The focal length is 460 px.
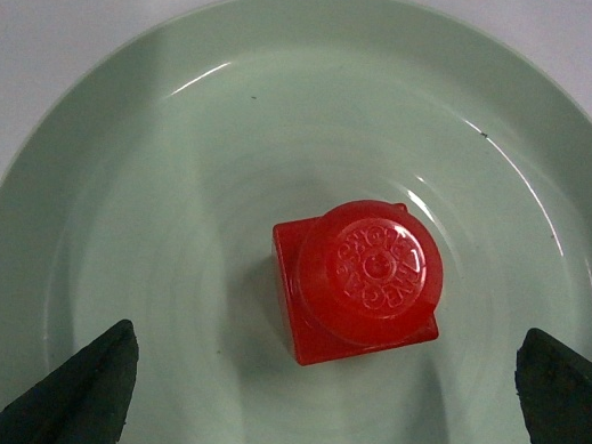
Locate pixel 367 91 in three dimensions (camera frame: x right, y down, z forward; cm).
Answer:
(2.4, -4.3, 15.2)

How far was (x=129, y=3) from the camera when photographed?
16.0cm

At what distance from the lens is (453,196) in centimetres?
14.5

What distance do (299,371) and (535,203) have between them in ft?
0.300

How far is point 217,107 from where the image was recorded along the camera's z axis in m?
0.146

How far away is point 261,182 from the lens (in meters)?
0.142

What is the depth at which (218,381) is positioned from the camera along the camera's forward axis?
12.5 centimetres

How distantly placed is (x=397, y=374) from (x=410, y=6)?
0.112 metres

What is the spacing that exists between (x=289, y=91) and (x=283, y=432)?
4.09 inches

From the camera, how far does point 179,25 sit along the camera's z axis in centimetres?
13.7

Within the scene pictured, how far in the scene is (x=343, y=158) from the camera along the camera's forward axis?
14.6cm

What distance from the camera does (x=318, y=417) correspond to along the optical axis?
0.408ft

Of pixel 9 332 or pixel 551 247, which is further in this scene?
pixel 551 247

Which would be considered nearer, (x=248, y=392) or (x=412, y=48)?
(x=248, y=392)

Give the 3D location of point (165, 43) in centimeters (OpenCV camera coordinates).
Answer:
(-3.9, -5.4, 13.7)

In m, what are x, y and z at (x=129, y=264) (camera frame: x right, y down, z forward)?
(-0.049, 0.012, 0.132)

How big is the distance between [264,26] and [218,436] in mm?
124

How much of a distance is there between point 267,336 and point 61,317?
58 millimetres

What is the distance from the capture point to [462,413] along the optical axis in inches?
5.01

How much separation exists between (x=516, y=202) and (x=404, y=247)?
0.079 metres
